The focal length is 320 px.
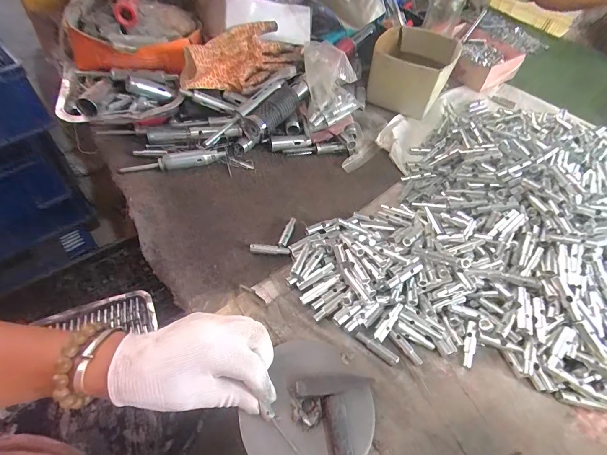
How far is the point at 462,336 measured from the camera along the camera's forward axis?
0.373 metres

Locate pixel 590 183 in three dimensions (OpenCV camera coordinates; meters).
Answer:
(0.408, -0.063, 0.461)

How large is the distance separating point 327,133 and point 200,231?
10.77 inches

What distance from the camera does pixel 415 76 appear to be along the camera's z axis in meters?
0.614

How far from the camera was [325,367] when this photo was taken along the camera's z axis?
1.112 ft

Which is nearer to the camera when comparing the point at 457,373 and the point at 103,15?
the point at 457,373

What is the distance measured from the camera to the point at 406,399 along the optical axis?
33.1cm

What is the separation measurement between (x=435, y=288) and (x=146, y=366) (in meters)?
0.318

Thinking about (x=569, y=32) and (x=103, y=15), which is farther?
(x=569, y=32)

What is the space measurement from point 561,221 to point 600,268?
6.9 cm

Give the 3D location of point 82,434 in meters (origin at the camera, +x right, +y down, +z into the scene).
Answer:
(-0.280, 0.262, 0.411)

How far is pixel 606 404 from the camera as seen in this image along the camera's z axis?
1.137 ft

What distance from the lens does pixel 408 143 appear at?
585mm

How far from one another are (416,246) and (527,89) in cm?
64.5

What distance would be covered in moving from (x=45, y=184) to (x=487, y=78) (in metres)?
1.045

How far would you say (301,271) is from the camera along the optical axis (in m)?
0.393

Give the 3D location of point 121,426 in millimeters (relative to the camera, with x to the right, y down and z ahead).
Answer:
(-236, 259, 421)

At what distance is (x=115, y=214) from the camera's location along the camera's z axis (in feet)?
3.519

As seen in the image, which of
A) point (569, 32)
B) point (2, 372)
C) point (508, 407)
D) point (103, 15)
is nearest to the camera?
point (2, 372)

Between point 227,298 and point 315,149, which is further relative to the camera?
point 315,149

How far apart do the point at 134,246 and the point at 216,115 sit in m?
0.439

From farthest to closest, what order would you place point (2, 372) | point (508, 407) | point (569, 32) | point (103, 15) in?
point (569, 32) > point (103, 15) > point (508, 407) > point (2, 372)

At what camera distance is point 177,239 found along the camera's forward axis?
1.368 ft
